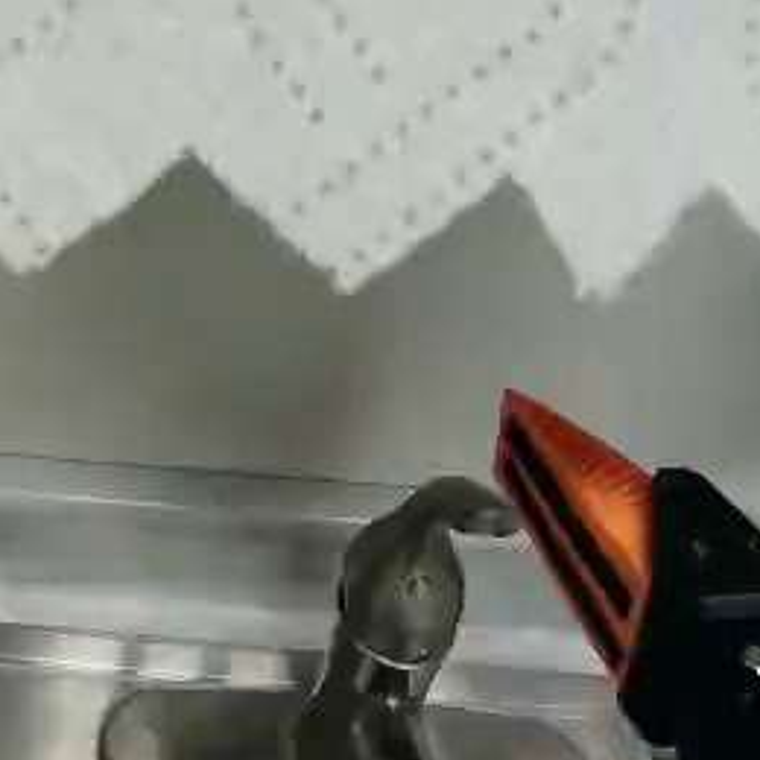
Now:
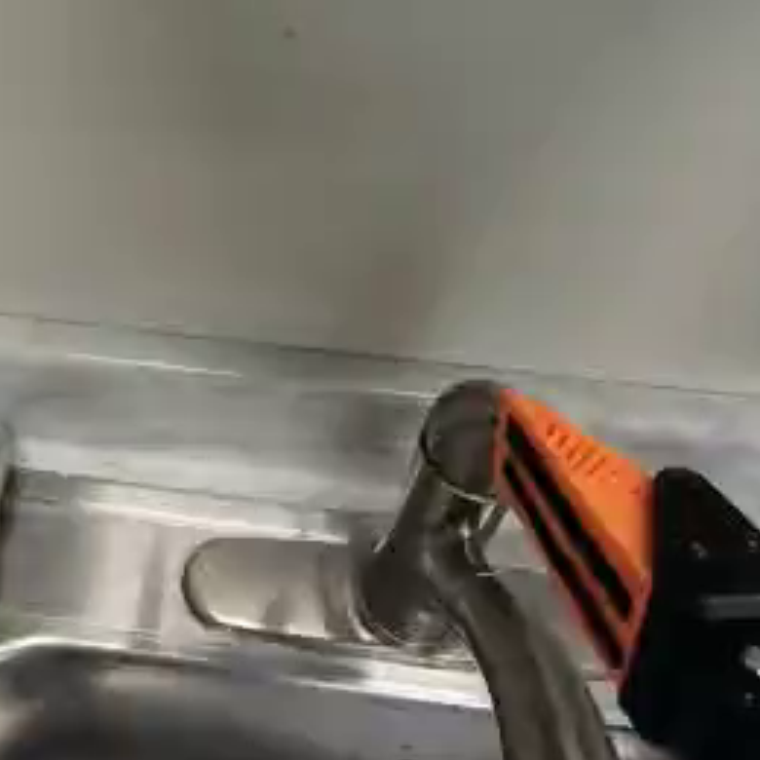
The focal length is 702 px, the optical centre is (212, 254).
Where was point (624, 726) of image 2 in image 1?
out of view
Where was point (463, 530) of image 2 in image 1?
[390, 699]
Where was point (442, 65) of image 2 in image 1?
hidden
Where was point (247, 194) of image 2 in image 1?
[150, 321]
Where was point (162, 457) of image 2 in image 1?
[83, 596]
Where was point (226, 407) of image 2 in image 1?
[147, 541]
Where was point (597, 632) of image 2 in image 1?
on the gripper
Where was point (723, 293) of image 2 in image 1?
[654, 406]
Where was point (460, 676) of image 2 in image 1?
out of view
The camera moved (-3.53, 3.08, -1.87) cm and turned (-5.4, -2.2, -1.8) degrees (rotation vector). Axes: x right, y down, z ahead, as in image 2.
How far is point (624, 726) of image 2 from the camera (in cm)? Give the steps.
Same point in image 1: out of view, so can't triangulate
Depth by eye: about 38.2 cm
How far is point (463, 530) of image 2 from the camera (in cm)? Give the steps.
Same point in image 1: (390, 699)
Lens distortion: small
Corrected for the turn = (390, 699) rotated by (5.4, 2.2, 1.8) degrees = (396, 620)
Disparity in y = 620 - 530 = 90 px
Pixels from centre = 620 - 254 = 366 px
Depth = (focal length * move down - pixels from centre * move ahead) / disparity = (702 * 3.08 - 366 * (-1.87)) / 90 = (2162.16 - (-684.42)) / 90 = 2846.58 / 90 = 31.6 cm
